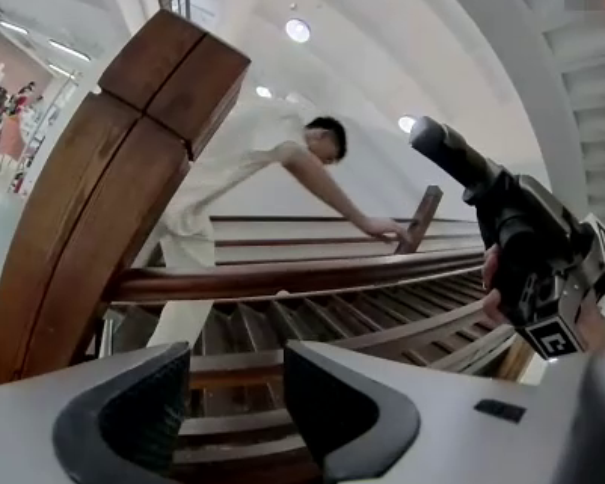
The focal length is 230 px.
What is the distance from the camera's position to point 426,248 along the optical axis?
2564 mm

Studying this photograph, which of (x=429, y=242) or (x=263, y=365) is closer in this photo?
(x=263, y=365)

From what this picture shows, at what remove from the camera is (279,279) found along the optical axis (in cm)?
36.5

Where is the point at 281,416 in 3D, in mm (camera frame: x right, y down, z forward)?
(-27, 414, 473)

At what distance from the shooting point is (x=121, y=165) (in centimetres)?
19.4

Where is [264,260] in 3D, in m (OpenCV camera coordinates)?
(-0.296, 0.147, 1.812)

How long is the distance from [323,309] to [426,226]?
1450mm

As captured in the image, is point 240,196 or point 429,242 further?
point 429,242

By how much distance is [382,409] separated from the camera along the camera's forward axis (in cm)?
5.3

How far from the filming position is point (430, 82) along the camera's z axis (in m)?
3.88

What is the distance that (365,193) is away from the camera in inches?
85.73

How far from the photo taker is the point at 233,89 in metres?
0.25

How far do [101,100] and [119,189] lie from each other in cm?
11.2

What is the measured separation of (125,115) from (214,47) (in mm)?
141

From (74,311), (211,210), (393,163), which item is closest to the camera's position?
(74,311)

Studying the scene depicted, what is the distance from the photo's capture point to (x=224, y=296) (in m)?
0.33

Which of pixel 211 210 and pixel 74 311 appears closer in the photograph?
pixel 74 311

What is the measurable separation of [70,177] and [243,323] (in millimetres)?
1408

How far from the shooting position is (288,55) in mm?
4232

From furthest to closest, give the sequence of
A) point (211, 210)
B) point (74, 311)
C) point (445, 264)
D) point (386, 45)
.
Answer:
point (386, 45)
point (211, 210)
point (445, 264)
point (74, 311)

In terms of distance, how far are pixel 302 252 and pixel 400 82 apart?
14.800 ft

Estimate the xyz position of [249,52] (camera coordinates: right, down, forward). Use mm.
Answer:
(-970, -4466, 4281)

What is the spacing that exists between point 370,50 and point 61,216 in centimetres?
541.7
